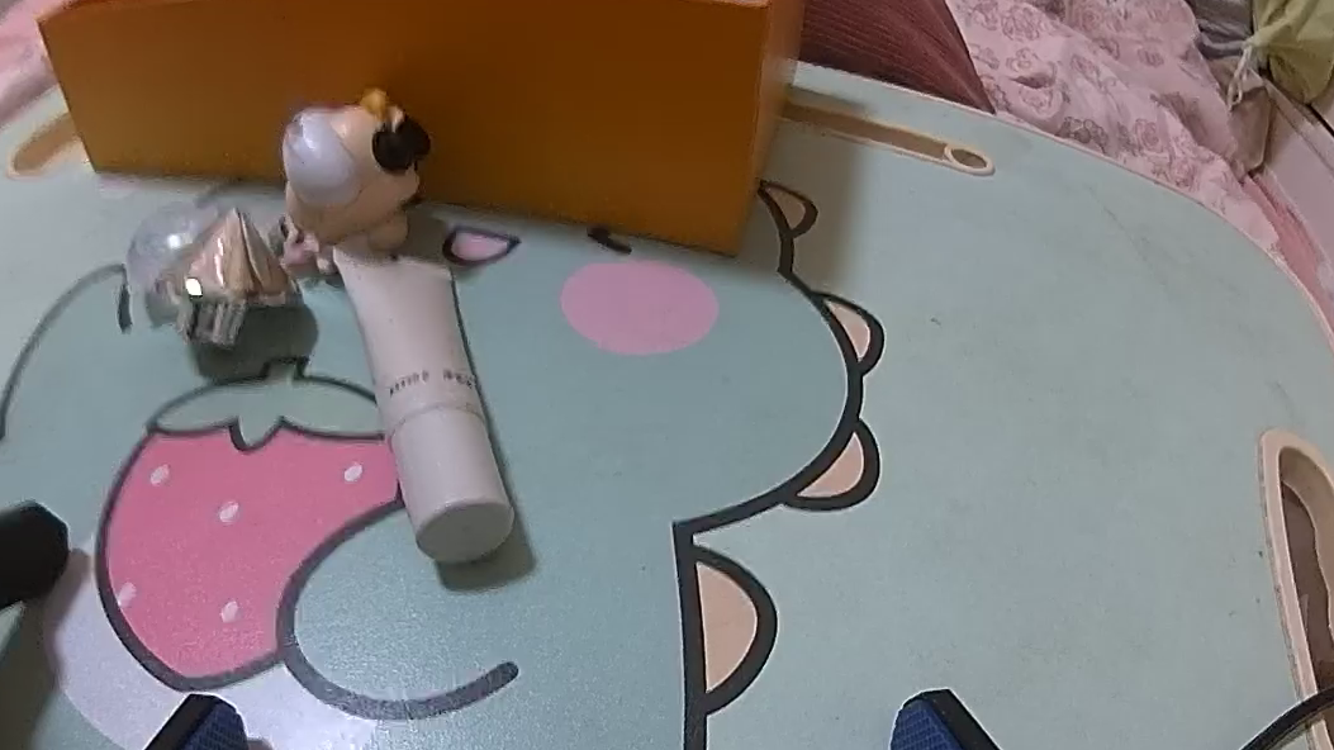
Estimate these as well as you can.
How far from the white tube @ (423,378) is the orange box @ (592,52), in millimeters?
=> I'd say 85 millimeters.
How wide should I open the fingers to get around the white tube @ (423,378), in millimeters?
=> The white tube @ (423,378): about 18 millimeters.
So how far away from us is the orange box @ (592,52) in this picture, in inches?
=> It's roughly 6.1 inches from the lens.
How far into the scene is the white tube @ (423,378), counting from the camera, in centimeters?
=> Roughly 13.9 centimeters from the viewpoint.
